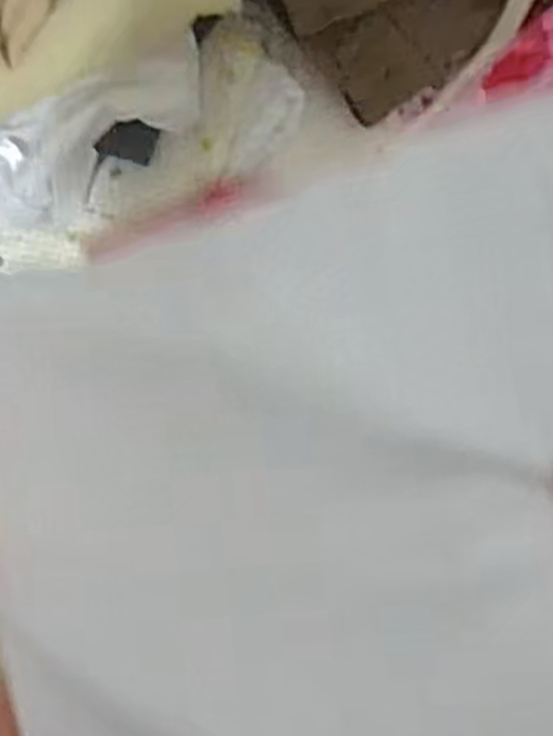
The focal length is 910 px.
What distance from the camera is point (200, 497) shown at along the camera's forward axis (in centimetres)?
28.9

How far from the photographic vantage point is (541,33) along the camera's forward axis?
700 millimetres

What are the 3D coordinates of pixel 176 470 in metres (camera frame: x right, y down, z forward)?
(-0.032, 0.033, 0.287)

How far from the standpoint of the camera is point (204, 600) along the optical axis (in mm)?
290

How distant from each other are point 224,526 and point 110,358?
0.065m

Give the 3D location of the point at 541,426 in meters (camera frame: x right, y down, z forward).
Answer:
(0.078, 0.019, 0.289)

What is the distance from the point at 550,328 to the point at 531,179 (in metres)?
0.044

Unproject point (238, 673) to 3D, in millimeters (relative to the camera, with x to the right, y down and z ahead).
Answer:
(-12, 100, 290)

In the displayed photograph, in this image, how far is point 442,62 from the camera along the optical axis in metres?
0.675

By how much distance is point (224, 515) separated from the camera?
29.1 centimetres

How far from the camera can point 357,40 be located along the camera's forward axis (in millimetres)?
641

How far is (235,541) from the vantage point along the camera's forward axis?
0.291 metres

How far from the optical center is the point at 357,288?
0.291 metres

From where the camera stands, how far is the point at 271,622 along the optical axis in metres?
0.292
